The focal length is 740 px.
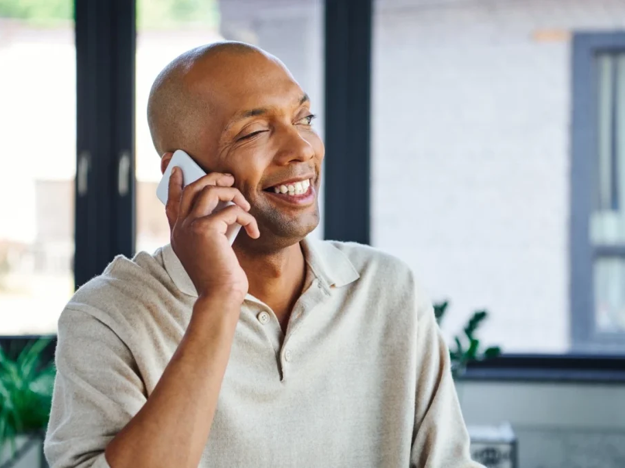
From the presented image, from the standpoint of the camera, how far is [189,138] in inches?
49.8

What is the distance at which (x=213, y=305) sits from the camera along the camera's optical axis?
1067 mm

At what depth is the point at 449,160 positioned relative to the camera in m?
3.07

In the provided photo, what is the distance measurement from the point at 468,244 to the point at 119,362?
222 cm

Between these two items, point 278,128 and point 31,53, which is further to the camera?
point 31,53

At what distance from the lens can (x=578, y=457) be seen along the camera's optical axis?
278 centimetres

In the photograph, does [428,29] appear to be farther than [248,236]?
Yes

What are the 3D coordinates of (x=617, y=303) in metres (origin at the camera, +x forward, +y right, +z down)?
(3.09, 1.27, 0.29)

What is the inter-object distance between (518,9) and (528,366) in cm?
146

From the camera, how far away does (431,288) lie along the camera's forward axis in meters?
3.15

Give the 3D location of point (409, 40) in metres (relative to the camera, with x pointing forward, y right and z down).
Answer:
(3.13, 0.41, -0.81)

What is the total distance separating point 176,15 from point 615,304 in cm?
216

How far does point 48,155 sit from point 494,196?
1862 mm

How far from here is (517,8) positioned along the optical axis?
3080 millimetres

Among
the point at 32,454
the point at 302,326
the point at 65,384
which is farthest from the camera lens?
the point at 32,454

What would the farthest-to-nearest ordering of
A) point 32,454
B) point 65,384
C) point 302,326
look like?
point 32,454, point 302,326, point 65,384

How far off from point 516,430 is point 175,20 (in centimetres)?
210

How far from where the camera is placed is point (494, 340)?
3098 millimetres

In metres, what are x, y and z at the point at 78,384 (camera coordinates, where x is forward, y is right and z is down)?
(1.06, -0.33, 0.21)

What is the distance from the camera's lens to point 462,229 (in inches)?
122

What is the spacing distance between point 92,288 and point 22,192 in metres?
2.15

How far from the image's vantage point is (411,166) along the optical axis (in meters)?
3.10

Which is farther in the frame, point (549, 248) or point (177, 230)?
point (549, 248)
